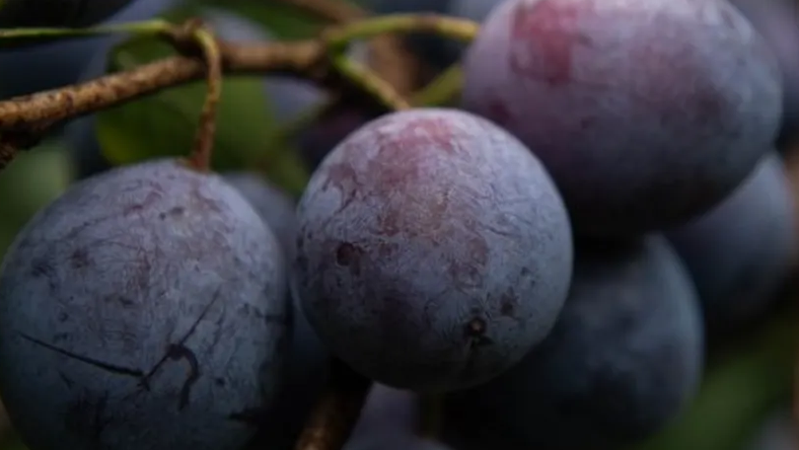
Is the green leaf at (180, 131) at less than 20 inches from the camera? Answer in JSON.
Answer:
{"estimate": true}
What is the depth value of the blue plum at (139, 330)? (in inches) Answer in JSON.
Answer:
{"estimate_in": 8.6}
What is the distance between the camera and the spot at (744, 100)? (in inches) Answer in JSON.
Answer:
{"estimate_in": 9.5}
